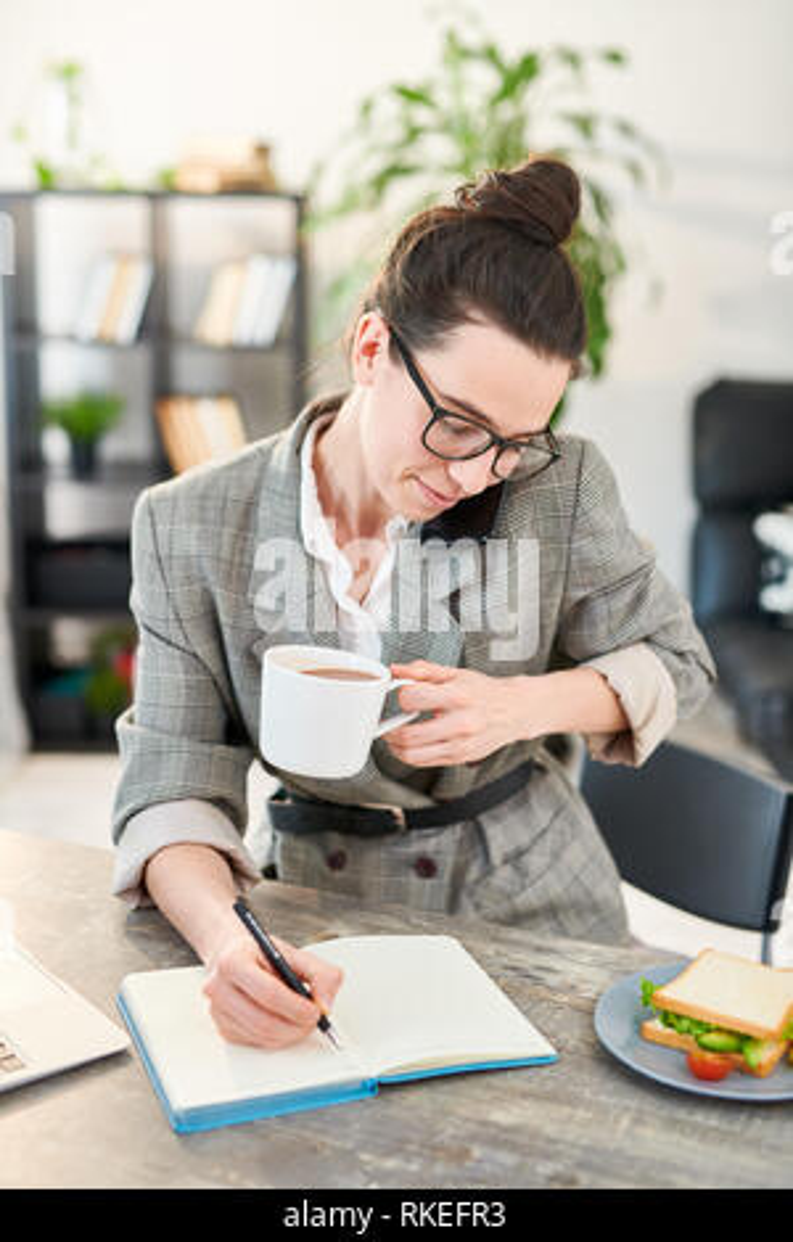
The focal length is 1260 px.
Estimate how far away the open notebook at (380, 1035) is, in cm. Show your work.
Edge pixels: (140, 1059), (502, 990)
Physical size ≈ 26.7 cm
Size in the image = √((502 - 140)² + (1059 - 990)²) = 369 px
Depth = focal length × physical size / size in the image = 1260 × 26.7 / 369 = 91.2 cm
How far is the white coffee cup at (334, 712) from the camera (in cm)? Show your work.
Edge pixels: (258, 715), (413, 715)
Physical size ≈ 12.0 cm
Size in the image = 413 - 258 = 155 px
Depth = focal length × physical size / size in the image = 1260 × 12.0 / 155 = 97.5 cm
